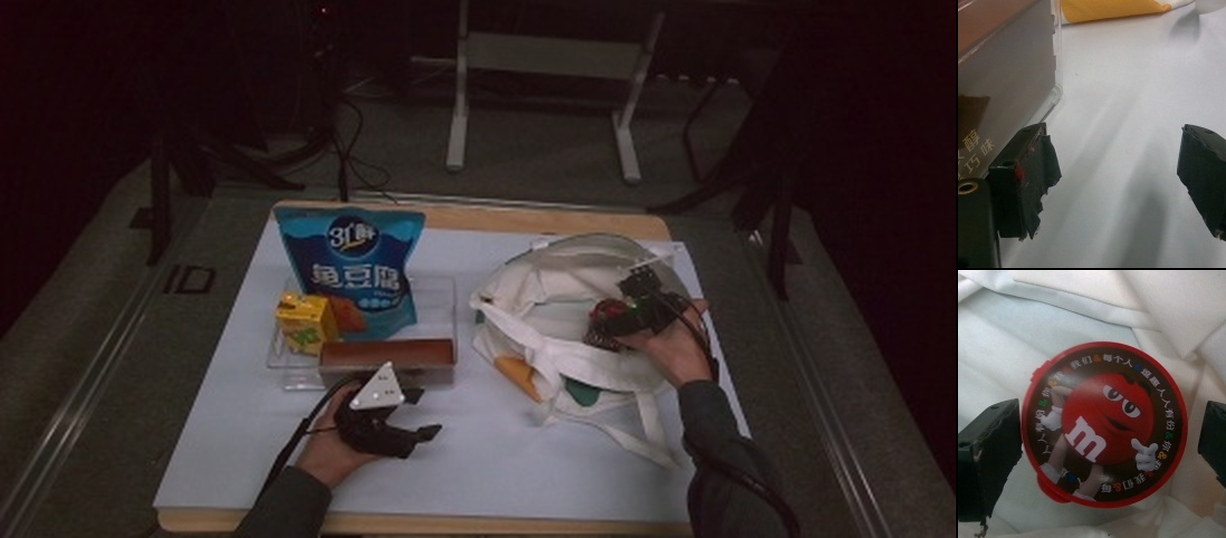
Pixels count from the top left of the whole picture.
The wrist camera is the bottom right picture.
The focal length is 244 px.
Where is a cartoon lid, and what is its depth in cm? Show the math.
Pixel: (1103, 423)
Opposite edges: (1104, 341), (1104, 507)
Apparent span = 507 - 341 = 166 px
Physical span ~ 5.8 cm
Distance from the camera = focal length * physical span / apparent span = 244 * 5.8 / 166 = 8.5 cm
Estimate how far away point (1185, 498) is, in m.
0.139
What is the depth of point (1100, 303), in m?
0.165
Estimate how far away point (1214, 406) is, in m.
0.089
